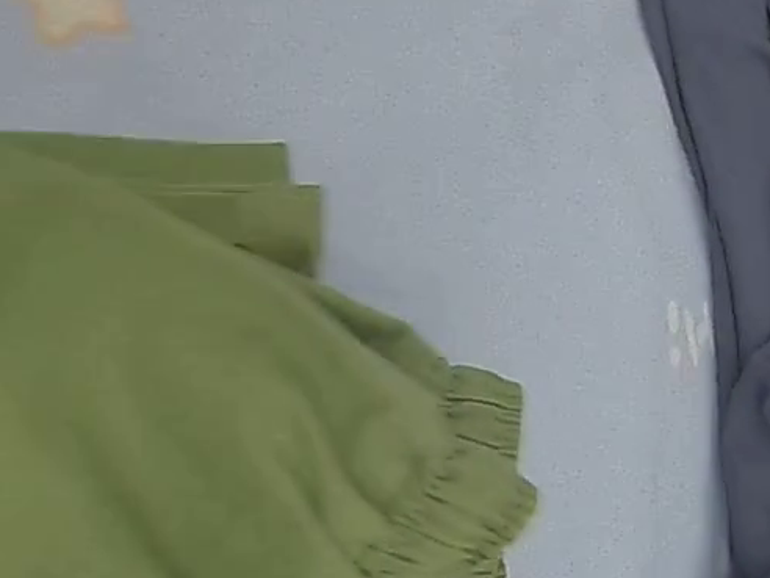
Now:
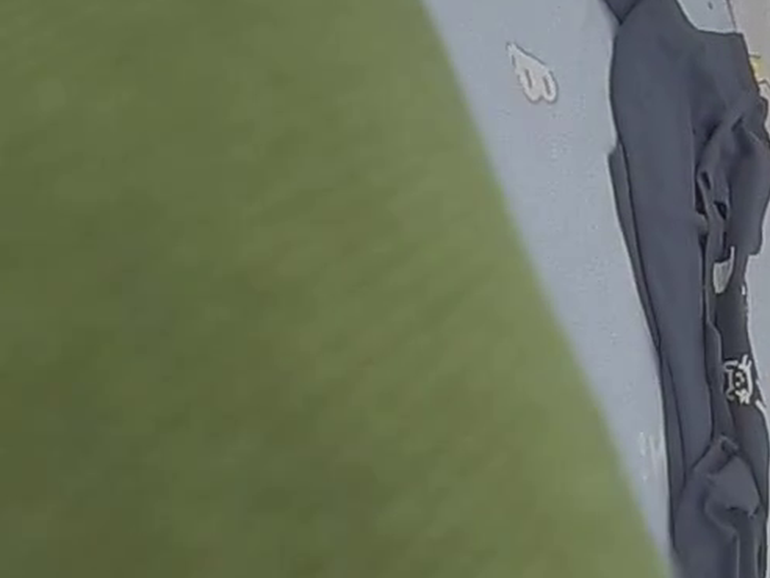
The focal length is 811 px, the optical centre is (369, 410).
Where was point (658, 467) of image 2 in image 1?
[699, 351]
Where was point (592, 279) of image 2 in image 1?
[592, 95]
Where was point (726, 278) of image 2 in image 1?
out of view
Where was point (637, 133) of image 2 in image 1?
out of view
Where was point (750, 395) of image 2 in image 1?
out of view
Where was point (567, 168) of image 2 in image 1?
out of view
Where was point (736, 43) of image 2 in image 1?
out of view
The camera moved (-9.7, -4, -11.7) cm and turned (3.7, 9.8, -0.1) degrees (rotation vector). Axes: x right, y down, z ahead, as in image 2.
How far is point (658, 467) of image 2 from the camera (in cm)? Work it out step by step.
In image 1: (699, 351)
Lens distortion: too large to triangulate
Depth ≈ 51.8 cm
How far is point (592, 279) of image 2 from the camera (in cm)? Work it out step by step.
In image 1: (592, 95)
Lens distortion: too large to triangulate
Depth ≈ 48.5 cm
